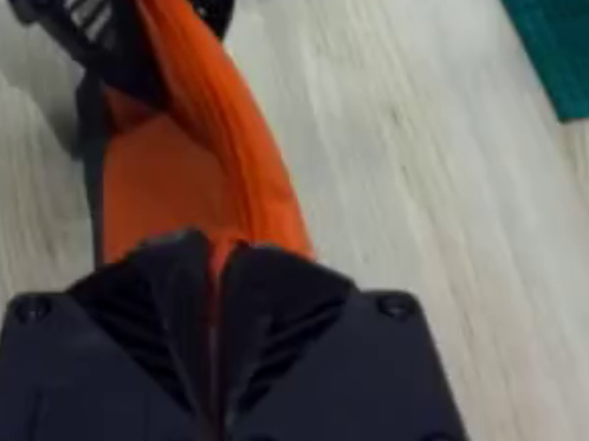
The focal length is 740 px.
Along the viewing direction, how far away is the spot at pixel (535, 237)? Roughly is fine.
The camera is 0.36m from the spot at pixel (535, 237).
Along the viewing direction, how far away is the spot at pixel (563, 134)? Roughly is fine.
0.38m from the camera.
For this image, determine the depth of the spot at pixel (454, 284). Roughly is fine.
0.34m or so.
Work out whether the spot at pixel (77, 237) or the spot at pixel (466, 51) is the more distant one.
The spot at pixel (466, 51) sits farther back.
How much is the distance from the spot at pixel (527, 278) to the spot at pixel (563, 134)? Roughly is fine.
My estimate is 0.08m.
